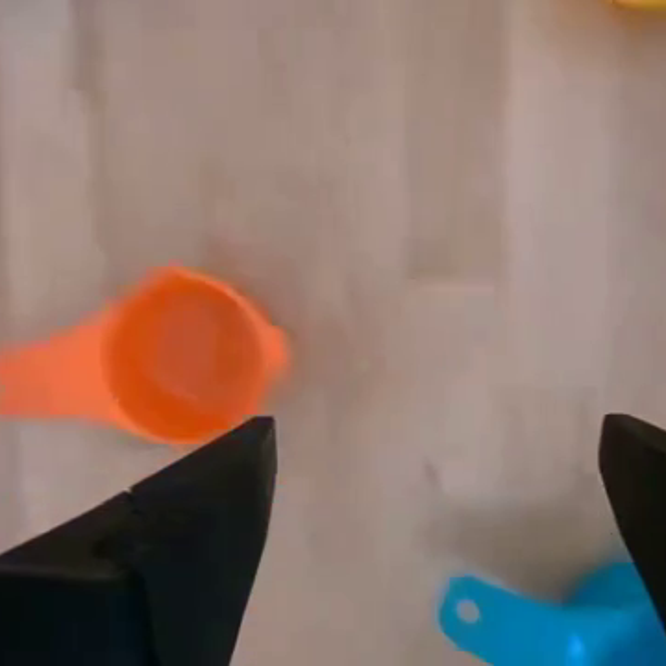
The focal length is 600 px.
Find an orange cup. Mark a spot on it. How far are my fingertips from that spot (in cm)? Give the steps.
Where the fingertips would meet: at (437, 438), depth ~ 10.9 cm
Orange cup: at (163, 370), depth ~ 27.9 cm
Ahead = object depth - fingertip depth = 27.9 - 10.9 = 17.0 cm
Right of the fingertips ~ -11.1 cm
Down from the fingertips ~ -0.2 cm
Total distance = sqrt(ahead**2 + right**2 + down**2) = sqrt(17.0**2 + (-11.1)**2 + (-0.2)**2) = 20.3 cm
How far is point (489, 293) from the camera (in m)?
0.28
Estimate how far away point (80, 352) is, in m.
0.24
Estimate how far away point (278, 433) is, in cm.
28.6
